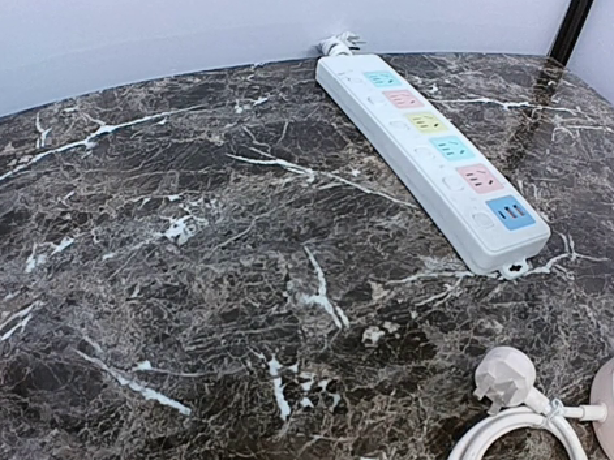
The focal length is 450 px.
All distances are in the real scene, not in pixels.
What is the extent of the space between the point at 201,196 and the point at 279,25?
0.296m

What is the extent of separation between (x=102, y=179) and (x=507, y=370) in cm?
34.0

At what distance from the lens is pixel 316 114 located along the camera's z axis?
44.9 centimetres

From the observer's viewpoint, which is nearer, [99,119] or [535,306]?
[535,306]

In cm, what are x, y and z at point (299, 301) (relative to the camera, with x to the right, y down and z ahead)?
(-0.5, 4.7, 29.3)

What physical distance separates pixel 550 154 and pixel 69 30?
1.843ft

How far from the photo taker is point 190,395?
24.0 centimetres

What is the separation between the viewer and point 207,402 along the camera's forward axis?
238 millimetres

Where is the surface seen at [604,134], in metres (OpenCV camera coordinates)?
(0.419, -0.142, 0.529)

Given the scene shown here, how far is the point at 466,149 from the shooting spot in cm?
38.6

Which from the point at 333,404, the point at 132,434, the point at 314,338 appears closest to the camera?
the point at 132,434

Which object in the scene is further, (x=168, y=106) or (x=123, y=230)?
(x=168, y=106)

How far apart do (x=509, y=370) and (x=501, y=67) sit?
54.6cm

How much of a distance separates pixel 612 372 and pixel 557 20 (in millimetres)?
731

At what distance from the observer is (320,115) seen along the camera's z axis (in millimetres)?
448

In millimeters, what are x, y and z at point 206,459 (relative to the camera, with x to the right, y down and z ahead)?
(-55, 123, 215)

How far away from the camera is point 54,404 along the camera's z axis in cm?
22.2

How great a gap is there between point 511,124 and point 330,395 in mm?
407

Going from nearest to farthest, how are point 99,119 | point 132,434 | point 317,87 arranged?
point 132,434 → point 99,119 → point 317,87

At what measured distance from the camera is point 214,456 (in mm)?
217

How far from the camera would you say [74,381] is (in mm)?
235

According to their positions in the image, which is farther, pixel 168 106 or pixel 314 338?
pixel 168 106

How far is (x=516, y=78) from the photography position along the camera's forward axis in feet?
1.960
